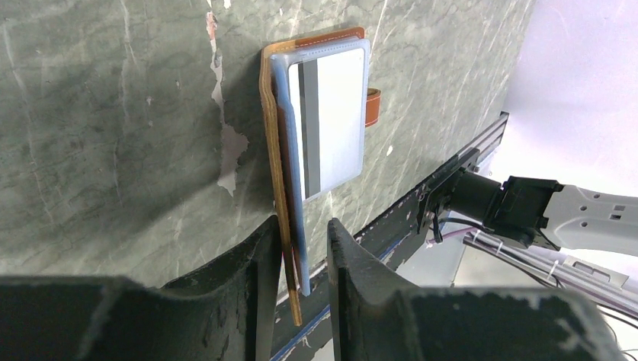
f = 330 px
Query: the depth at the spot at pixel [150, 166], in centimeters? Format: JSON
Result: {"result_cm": 13.7}
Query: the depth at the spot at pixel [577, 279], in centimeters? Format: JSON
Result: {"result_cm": 69.1}
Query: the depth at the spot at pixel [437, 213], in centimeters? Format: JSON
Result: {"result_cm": 45.8}
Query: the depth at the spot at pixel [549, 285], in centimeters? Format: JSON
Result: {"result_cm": 70.9}
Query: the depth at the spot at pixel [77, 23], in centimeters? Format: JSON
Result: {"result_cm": 10.2}
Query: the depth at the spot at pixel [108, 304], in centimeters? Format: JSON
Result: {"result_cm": 3.3}
